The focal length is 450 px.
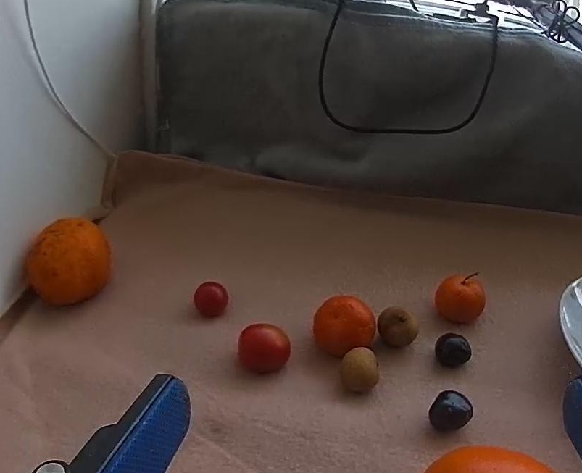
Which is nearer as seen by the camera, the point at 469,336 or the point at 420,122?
the point at 469,336

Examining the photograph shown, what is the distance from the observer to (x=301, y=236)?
0.399 meters

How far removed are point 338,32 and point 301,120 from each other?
0.321ft

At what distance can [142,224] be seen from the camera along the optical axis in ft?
1.347

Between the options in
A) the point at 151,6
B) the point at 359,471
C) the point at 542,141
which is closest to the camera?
the point at 359,471

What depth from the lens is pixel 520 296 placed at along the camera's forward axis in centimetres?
32.9

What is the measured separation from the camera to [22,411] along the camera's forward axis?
22.9 centimetres

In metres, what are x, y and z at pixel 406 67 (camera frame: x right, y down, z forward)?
(0.101, -0.155, 0.377)

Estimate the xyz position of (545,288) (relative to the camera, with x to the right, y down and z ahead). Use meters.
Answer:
(0.218, 0.045, 0.338)

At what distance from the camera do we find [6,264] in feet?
0.982

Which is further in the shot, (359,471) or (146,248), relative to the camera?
(146,248)

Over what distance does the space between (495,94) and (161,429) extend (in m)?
0.394

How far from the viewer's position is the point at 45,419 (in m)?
0.228

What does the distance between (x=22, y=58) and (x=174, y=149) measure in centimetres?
21.4

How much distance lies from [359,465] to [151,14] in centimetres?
45.1

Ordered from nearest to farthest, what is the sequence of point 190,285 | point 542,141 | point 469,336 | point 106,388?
point 106,388 → point 469,336 → point 190,285 → point 542,141

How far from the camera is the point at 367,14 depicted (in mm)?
357

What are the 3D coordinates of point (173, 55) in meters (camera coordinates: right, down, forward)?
(-0.129, -0.187, 0.430)

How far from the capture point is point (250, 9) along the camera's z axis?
15.81 inches

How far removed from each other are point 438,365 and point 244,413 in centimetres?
13.0

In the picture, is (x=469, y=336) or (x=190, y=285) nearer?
(x=469, y=336)

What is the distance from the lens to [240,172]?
460 mm

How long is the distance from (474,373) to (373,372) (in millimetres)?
73
